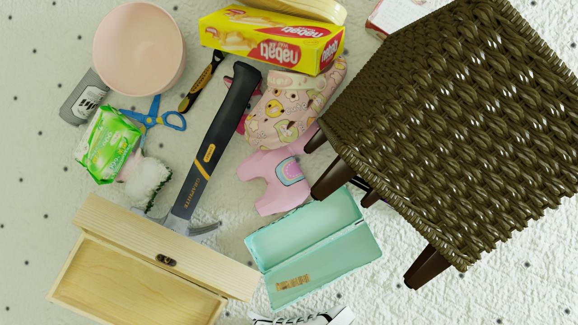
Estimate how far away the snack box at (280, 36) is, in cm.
60.8
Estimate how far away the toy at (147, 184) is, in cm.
69.2
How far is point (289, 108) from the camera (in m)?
0.557
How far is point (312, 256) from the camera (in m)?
0.608
